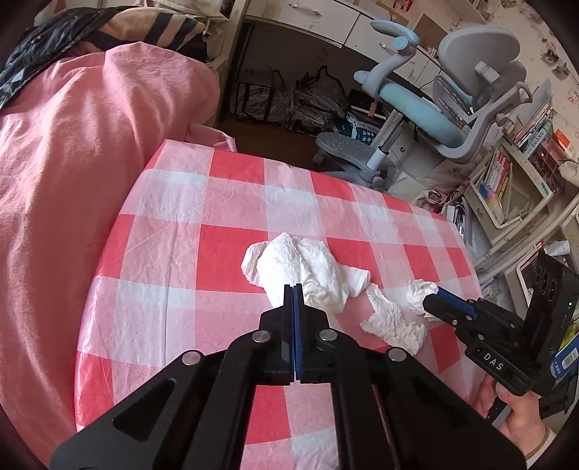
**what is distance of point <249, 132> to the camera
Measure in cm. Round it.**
105

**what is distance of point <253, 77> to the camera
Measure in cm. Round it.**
100

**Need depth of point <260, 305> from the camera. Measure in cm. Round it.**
15

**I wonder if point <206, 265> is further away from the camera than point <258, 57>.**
No.

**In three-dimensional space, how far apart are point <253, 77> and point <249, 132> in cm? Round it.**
35

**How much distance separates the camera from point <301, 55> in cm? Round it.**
103

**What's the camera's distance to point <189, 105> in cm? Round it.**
26

